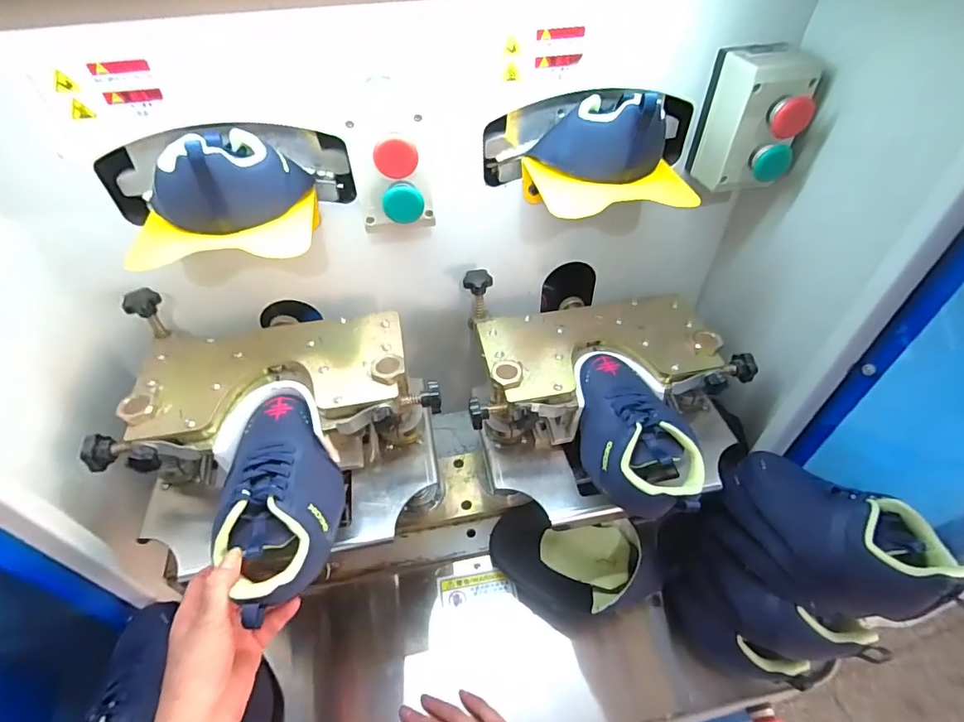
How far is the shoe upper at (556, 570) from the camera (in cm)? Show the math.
Edge pixels: (490, 561), (642, 561)
True span ≈ 19.6 cm
Span in pixels = 642 − 490 = 152 px
Focal length ≈ 480 px
Depth = focal length × true span / span in pixels = 480 × 19.6 / 152 = 61.9 cm
